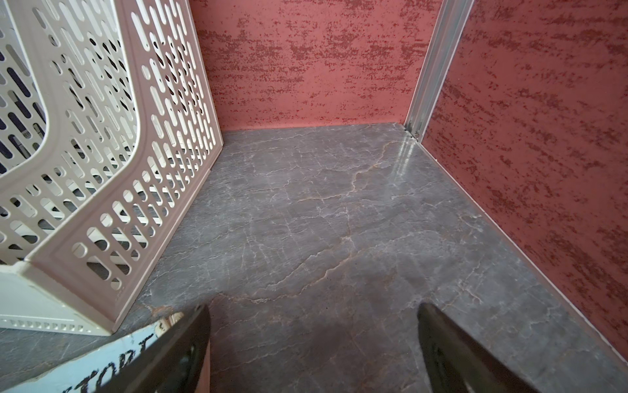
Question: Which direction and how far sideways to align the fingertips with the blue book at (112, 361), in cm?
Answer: left: 12.0 centimetres

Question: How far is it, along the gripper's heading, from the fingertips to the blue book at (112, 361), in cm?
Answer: 1.3 centimetres

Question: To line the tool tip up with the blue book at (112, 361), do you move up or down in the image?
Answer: down

